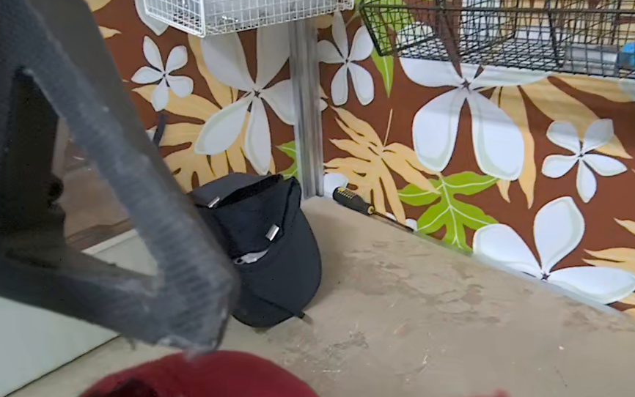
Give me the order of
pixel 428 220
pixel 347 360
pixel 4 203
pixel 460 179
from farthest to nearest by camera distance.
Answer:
pixel 428 220 > pixel 460 179 > pixel 347 360 > pixel 4 203

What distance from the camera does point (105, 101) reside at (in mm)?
91

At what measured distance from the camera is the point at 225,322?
80 mm

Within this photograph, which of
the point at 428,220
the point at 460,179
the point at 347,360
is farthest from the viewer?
the point at 428,220

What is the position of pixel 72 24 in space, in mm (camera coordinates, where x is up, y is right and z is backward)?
(31, -49, -102)

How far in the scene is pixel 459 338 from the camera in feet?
1.90

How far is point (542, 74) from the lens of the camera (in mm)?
646

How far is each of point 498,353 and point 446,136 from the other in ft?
1.09

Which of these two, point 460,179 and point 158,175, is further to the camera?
point 460,179

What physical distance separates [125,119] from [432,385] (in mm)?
493

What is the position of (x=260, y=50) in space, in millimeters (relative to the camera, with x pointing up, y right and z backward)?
(227, -100, -886)

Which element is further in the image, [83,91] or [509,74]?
[509,74]

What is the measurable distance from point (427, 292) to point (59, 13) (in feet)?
2.02

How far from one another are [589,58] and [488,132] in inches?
10.26

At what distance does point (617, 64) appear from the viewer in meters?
0.45

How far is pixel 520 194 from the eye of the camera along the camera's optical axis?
706 millimetres

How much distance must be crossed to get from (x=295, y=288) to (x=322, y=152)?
0.39 m

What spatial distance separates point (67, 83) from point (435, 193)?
2.494 ft

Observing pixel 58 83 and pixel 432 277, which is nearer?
pixel 58 83

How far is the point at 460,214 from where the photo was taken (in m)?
0.79

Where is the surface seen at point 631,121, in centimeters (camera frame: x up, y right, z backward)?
(7.3, 34.9, -58.7)

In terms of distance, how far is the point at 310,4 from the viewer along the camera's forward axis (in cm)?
72.3

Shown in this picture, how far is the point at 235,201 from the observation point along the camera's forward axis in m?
0.76
